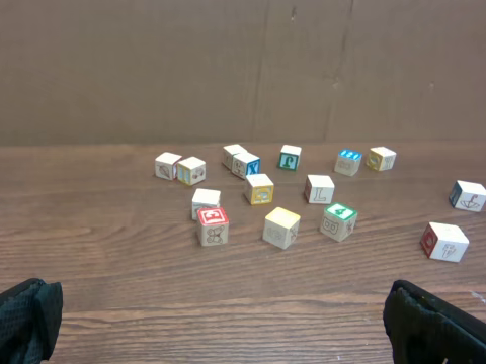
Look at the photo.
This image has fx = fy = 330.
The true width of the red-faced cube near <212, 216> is 33 mm.
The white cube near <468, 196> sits 442 mm from the camera.
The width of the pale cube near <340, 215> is 36 mm.
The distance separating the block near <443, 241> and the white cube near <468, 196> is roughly 143 mm.
